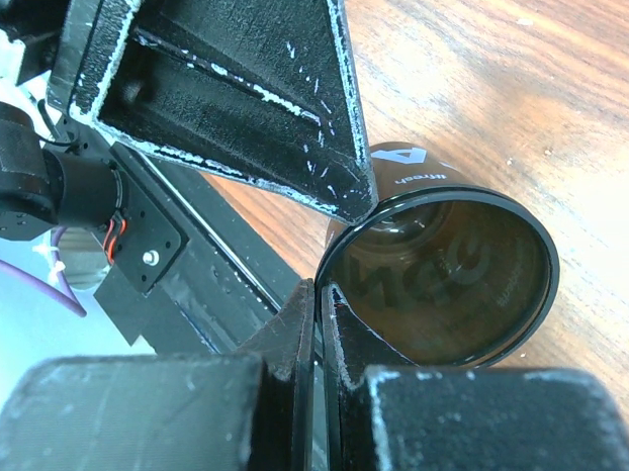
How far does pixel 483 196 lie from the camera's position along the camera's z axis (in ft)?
0.404

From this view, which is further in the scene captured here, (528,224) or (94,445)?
(528,224)

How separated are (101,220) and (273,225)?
16.1 cm

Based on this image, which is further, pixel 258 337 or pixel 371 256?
pixel 371 256

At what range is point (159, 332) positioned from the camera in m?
0.350

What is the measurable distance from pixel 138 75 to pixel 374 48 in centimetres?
23.3

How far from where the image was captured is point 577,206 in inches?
9.19

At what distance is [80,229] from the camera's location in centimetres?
40.7

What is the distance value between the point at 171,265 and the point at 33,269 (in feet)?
0.612

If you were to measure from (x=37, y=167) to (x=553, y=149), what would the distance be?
341 mm

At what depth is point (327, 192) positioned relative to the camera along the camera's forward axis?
117mm

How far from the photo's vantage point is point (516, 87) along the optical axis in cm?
24.9

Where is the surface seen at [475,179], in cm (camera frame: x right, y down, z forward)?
(10.5, -3.7, 25.7)

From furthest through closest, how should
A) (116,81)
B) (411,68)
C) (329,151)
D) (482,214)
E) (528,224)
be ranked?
(411,68)
(482,214)
(528,224)
(329,151)
(116,81)

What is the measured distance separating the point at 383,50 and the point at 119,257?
0.288 metres

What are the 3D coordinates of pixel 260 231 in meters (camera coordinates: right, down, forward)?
(-0.043, -0.003, 0.320)

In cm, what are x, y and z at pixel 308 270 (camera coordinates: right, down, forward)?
(-0.4, 2.7, 30.3)

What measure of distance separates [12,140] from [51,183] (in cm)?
4.2

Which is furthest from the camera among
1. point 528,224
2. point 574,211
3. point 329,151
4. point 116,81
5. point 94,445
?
point 574,211

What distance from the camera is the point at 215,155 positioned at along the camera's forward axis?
10.3 centimetres

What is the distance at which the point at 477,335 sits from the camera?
0.163m

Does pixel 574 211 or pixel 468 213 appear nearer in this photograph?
pixel 468 213

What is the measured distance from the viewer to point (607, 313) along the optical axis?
226mm
